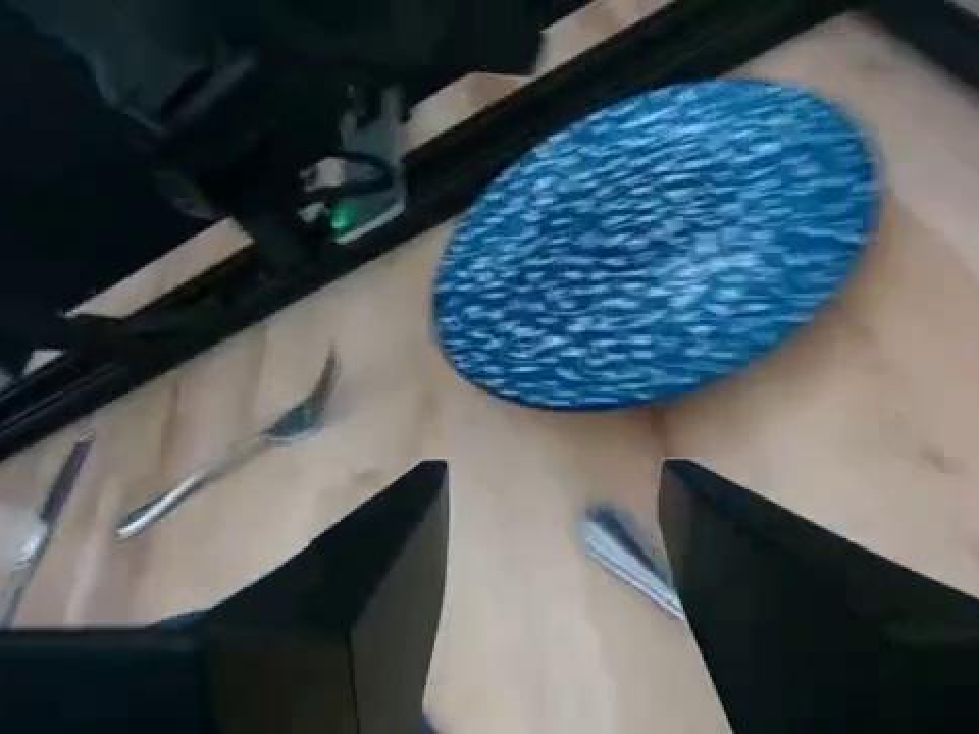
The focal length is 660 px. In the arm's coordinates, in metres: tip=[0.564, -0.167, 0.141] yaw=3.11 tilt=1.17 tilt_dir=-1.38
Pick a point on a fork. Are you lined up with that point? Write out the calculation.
Fork: pixel (294, 427)
Going straight down, the gripper lands at: (732, 710)
Gap right in the image ≈ -0.209 m
Gap up in the image ≈ 0.178 m
Image right, in the arm's axes = (cos(yaw), sin(yaw)) = (cos(3.11), sin(3.11)) = (-1.000, 0.032)
Image up, in the arm's axes = (-sin(yaw), cos(yaw)) = (-0.032, -1.000)
Move = gap right × image right + gap up × image up = -0.209 × (-1.000, 0.032) + 0.178 × (-0.032, -1.000) = (0.203, -0.185) m
Goal = tip + move = (0.564, -0.167) + (0.203, -0.185) = (0.767, -0.352) m
Distance to move = √(0.203² + (-0.185)²) = 0.275 m
Lined up (within 0.02 m)? 0.275 ≥ 0.02, so no
